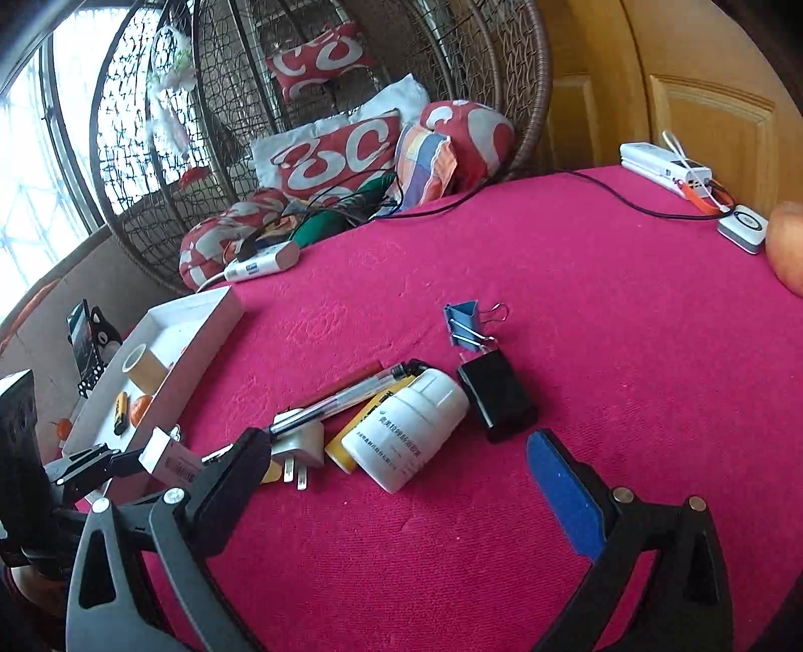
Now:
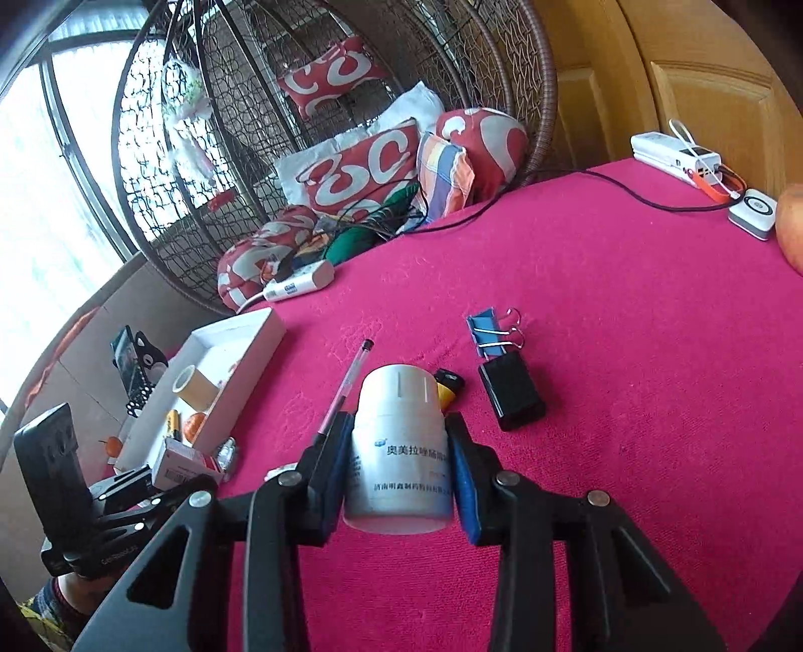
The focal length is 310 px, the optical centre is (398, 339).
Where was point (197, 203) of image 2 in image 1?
[168, 179]
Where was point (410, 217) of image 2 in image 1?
[383, 206]
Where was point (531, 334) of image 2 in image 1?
[511, 328]
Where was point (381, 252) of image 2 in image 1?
[351, 236]
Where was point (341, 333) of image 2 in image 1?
[301, 317]
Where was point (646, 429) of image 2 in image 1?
[643, 433]
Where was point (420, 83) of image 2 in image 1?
[409, 76]
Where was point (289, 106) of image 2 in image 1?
[274, 87]
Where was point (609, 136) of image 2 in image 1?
[597, 142]
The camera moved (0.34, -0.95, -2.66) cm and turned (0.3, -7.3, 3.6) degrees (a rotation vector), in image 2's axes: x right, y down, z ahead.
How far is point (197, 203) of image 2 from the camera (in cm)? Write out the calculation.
Match in image 1: (168, 179)
Lens distortion: too large to triangulate
Depth ≈ 68.7 cm
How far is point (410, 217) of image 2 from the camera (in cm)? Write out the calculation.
Match in image 1: (383, 206)
Lens distortion: too large to triangulate
Depth ≈ 54.9 cm
